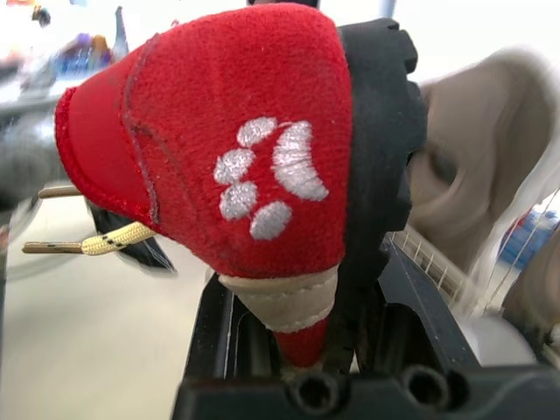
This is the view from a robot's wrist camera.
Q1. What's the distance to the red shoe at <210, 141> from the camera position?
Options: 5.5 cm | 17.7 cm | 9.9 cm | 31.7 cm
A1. 5.5 cm

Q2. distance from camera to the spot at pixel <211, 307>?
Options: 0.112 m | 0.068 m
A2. 0.068 m

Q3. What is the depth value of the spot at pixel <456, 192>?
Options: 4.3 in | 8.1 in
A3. 8.1 in

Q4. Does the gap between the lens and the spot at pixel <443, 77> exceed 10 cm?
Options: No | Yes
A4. Yes

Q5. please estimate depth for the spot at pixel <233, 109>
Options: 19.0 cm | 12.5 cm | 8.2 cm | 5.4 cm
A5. 5.4 cm

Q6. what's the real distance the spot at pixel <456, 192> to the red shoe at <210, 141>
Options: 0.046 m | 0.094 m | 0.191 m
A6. 0.191 m

